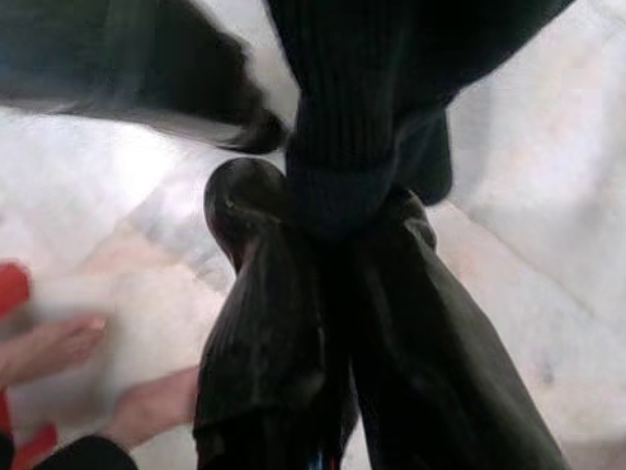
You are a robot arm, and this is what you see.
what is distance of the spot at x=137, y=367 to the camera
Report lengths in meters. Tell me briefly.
0.785 metres or so.
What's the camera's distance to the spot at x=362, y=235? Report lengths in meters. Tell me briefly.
It's about 0.071 metres away.
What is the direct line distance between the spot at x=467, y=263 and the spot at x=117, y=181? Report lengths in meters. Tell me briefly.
I get 0.524 metres.
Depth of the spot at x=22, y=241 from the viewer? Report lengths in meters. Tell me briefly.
Roughly 0.766 metres.
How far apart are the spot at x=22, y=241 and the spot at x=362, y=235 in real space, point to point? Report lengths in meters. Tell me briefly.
It comes to 0.834 metres.
